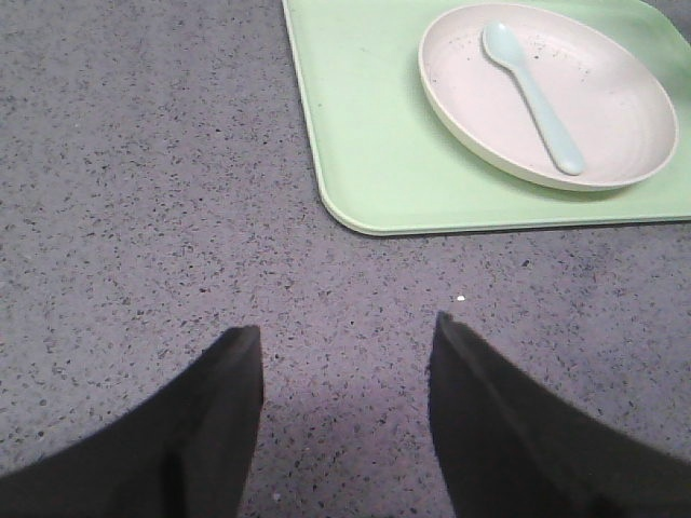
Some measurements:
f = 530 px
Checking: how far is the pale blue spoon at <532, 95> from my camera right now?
Roughly 16.2in
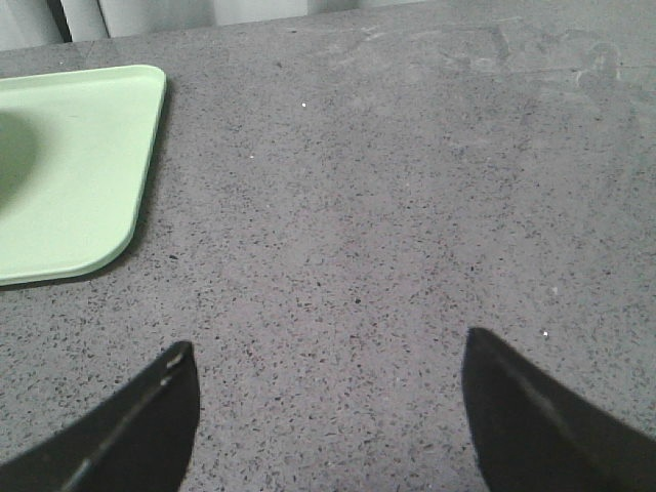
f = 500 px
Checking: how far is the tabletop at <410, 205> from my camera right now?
Roughly 13.8in
